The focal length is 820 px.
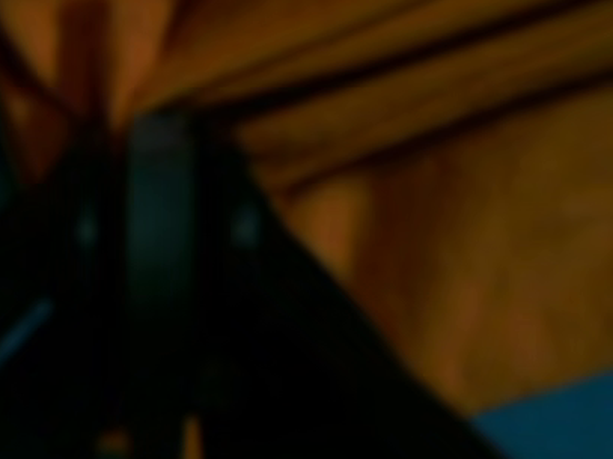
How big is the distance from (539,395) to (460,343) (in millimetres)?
31

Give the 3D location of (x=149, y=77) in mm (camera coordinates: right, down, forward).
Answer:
(-21, -20, 107)

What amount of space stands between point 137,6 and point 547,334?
0.085 meters

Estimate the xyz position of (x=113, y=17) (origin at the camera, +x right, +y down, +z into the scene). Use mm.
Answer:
(-25, -27, 103)

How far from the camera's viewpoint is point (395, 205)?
135 mm

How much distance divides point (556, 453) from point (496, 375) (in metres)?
0.033

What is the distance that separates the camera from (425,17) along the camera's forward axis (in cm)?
11.9

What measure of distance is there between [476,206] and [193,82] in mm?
52

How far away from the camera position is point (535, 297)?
0.141 m

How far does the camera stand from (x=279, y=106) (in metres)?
0.117

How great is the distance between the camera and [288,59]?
0.369ft

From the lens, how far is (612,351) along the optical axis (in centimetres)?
14.8

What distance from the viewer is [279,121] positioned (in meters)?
0.117

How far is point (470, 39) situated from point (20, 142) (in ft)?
0.214

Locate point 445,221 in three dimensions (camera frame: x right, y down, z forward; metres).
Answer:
(0.021, -0.001, 0.135)

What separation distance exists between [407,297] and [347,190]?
0.065 ft

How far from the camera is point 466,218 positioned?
136 millimetres

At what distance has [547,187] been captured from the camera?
138mm
